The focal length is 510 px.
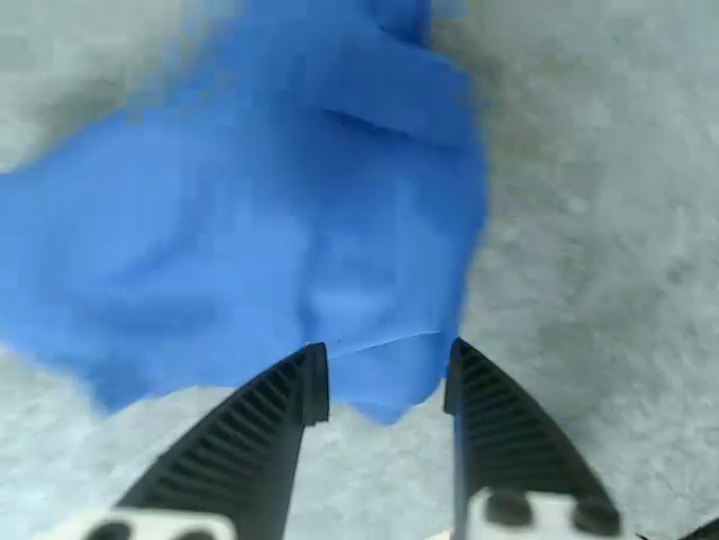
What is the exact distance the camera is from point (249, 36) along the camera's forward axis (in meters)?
0.193

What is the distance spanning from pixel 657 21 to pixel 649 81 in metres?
0.021

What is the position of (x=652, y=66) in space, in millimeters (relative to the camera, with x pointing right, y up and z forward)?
(113, 78, 195)

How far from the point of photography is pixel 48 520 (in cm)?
26.8

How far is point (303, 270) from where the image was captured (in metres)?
0.202

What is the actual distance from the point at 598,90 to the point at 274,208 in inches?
5.26

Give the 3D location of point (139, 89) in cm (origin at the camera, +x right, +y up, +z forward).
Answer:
(-8.8, 7.3, 20.6)

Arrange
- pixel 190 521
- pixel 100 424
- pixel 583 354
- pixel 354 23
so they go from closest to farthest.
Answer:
1. pixel 190 521
2. pixel 354 23
3. pixel 583 354
4. pixel 100 424

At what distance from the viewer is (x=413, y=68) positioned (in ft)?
0.617

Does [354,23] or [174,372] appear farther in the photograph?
[174,372]

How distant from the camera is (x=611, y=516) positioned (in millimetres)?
73

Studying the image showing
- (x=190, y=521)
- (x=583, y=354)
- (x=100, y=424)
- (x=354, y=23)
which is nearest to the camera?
(x=190, y=521)

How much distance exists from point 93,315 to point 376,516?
0.539 ft

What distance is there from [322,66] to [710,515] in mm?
275

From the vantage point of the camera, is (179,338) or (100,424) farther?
(100,424)

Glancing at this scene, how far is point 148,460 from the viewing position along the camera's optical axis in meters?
0.254

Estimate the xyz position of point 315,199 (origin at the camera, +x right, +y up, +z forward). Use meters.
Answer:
(-0.016, 0.027, 0.194)

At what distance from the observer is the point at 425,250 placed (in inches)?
7.88

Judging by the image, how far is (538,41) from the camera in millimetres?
194

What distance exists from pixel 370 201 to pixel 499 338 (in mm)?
88

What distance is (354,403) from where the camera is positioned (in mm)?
234

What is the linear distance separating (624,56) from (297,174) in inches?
5.22

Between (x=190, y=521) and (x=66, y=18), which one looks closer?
(x=190, y=521)
